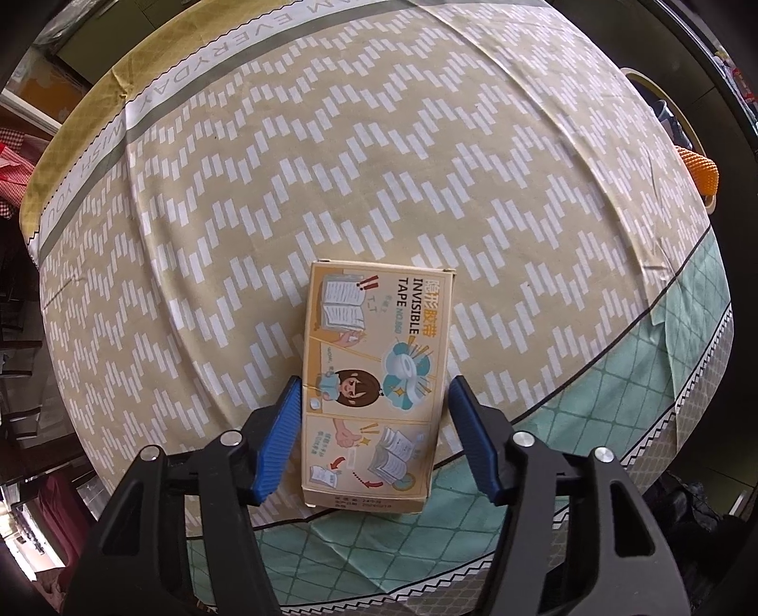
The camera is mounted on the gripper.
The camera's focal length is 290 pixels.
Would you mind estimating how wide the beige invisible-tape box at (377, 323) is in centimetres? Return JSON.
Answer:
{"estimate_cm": 5.6}
